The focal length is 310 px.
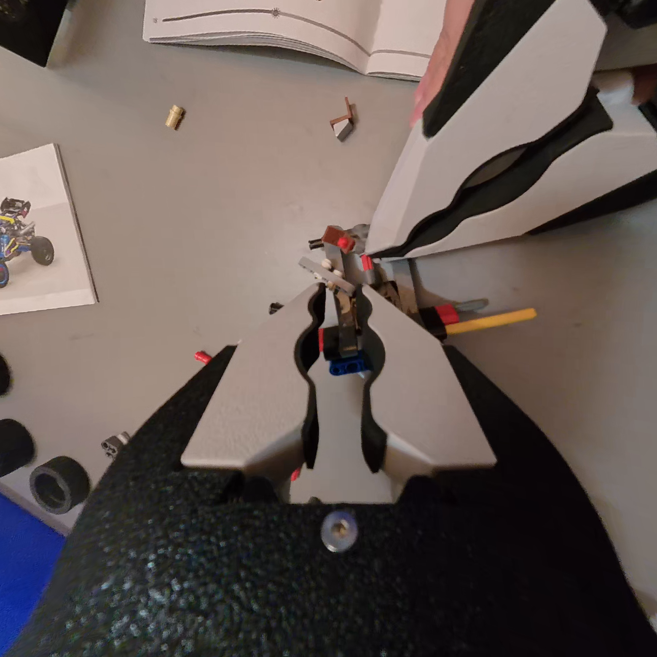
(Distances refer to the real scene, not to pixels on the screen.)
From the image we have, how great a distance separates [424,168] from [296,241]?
9.2 centimetres

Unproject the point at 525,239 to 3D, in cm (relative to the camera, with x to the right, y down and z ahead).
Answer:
(9.6, -4.3, 14.4)

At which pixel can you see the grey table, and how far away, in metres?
(214, 200), 0.183 metres

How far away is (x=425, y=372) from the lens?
86 mm

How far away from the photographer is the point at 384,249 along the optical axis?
0.137m

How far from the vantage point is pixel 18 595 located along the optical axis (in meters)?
0.238

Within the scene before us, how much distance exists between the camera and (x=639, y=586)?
163 mm

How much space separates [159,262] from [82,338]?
9.1cm

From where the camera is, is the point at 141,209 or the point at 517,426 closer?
the point at 517,426

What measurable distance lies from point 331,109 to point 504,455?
0.171 m

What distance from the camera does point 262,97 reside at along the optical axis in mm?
163

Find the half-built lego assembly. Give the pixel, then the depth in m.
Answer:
[346,271], 0.160 m

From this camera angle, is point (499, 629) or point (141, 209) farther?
point (141, 209)

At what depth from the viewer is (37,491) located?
0.257 m

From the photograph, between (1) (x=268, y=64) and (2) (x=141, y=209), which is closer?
(1) (x=268, y=64)

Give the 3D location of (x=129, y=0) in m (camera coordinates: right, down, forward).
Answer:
(-0.110, -0.183, 0.171)

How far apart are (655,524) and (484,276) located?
156 mm

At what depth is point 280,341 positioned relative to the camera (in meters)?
0.099

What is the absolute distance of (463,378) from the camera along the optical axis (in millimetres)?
84
